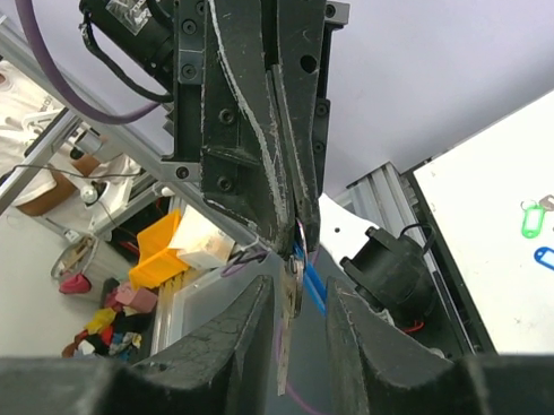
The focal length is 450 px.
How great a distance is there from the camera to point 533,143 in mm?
624

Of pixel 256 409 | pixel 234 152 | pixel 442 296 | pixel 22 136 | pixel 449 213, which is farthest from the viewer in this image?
pixel 22 136

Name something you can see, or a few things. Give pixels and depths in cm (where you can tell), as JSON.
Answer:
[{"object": "yellow plastic bin", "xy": [157, 257], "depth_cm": 96.9}, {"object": "blue-capped key", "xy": [312, 283]}, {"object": "keyring", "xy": [304, 251]}, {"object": "bare silver key", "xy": [285, 339]}]

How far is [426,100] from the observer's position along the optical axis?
2.358 ft

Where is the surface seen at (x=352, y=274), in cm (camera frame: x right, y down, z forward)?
(8.5, 7.5, 49.4)

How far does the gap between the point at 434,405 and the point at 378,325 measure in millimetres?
62

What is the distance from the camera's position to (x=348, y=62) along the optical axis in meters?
0.671

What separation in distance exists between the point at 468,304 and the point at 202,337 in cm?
53.1

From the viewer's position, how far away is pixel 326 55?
8.35 inches

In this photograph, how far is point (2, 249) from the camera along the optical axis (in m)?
2.556

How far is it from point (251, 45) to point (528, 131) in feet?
1.985

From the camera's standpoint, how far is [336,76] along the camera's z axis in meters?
0.684

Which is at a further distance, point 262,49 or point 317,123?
point 317,123

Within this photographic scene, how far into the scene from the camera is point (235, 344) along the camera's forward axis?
0.284 feet

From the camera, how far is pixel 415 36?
65.1 centimetres

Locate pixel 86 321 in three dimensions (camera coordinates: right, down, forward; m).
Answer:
(-1.137, 0.685, 2.703)

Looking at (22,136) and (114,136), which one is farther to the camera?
(22,136)

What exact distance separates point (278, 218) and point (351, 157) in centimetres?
66.1
